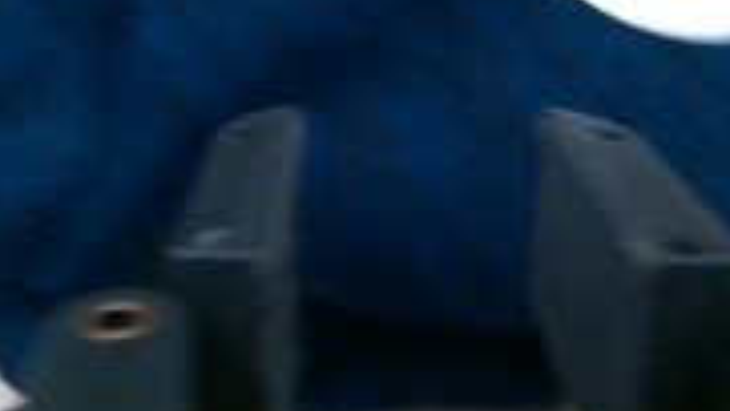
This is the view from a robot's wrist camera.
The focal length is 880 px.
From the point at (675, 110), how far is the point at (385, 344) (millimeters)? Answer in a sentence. As the crow flies, the point at (675, 110) to the point at (385, 344) is 54mm.
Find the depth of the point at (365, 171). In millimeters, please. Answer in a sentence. The point at (365, 171) sits 111mm from the camera.
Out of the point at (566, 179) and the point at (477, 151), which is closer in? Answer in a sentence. Looking at the point at (566, 179) and the point at (477, 151), the camera sits closer to the point at (566, 179).
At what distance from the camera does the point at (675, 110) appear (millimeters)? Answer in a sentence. The camera's distance to the point at (675, 110) comes out to 118mm.
